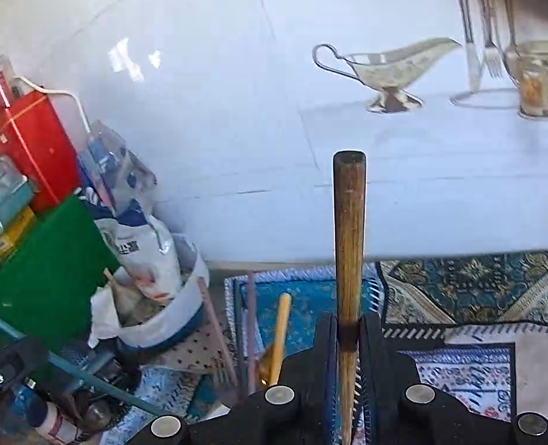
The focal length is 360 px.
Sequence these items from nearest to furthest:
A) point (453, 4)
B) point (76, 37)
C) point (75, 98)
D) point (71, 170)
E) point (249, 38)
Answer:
point (453, 4)
point (249, 38)
point (76, 37)
point (75, 98)
point (71, 170)

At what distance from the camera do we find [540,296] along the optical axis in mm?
354

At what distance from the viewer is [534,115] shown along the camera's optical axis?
0.26 meters

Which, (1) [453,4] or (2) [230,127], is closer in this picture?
(1) [453,4]

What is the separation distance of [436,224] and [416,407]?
14.02 inches

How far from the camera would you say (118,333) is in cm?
45.9

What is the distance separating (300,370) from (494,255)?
376 mm

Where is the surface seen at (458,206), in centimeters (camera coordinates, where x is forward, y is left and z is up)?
(35.9, -20.0, 1.9)

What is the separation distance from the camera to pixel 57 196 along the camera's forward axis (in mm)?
538

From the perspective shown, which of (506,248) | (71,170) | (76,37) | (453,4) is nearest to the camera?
(453,4)

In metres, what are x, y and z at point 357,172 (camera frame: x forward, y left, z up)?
(0.086, -0.020, 0.012)

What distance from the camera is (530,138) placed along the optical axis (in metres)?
0.27

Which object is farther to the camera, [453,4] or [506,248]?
[506,248]

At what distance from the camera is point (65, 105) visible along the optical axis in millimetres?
505

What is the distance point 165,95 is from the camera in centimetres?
41.8

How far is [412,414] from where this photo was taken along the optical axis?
0.07m

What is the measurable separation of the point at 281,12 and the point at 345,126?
13.4 cm

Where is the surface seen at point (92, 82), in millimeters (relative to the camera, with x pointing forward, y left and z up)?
(450, 270, 199)

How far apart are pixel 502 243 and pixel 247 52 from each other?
0.36 meters

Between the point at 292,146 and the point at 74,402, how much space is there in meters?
0.47

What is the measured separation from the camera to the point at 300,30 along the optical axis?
1.006 ft

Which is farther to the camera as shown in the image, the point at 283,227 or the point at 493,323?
the point at 283,227

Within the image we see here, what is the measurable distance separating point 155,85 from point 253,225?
233 millimetres
